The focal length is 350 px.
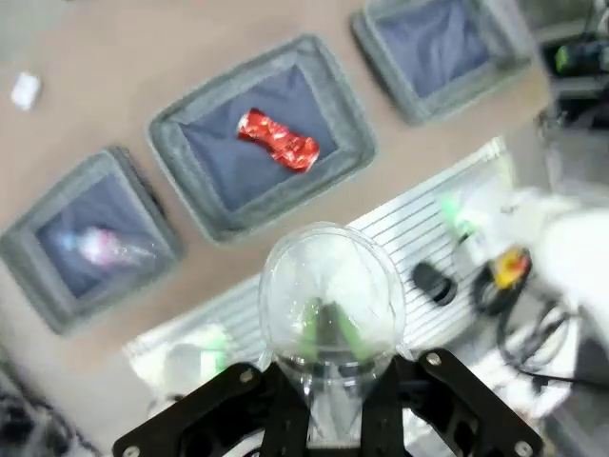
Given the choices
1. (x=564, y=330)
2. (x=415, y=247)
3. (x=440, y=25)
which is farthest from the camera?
(x=564, y=330)

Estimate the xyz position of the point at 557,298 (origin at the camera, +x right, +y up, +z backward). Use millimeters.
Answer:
(757, -196, -840)

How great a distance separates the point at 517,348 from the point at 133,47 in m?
1.15

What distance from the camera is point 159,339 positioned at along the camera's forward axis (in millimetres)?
731

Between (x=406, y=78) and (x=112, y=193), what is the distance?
0.53 metres

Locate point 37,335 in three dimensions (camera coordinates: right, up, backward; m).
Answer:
(-1.466, -0.552, -1.400)

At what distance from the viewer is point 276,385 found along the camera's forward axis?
0.10 metres

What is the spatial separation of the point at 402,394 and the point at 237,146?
48.2 centimetres

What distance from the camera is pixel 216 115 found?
1.644 ft

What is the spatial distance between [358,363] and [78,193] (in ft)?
1.86

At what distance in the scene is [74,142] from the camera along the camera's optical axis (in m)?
0.47

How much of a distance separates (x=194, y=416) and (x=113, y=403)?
2.06 metres

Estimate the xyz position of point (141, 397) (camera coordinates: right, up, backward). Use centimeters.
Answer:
(-91.5, -89.9, -159.6)

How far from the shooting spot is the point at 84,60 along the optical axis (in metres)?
0.43

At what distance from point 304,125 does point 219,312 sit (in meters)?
0.46

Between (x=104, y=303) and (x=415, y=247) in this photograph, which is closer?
(x=104, y=303)

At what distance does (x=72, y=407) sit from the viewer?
1550 millimetres

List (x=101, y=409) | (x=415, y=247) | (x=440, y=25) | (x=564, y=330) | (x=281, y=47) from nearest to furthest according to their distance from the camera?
1. (x=281, y=47)
2. (x=440, y=25)
3. (x=415, y=247)
4. (x=564, y=330)
5. (x=101, y=409)

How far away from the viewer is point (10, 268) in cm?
41.9

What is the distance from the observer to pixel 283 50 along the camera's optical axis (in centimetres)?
46.0

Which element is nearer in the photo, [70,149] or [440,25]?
[70,149]

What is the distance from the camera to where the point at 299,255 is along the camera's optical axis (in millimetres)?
115

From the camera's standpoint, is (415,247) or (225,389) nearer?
(225,389)
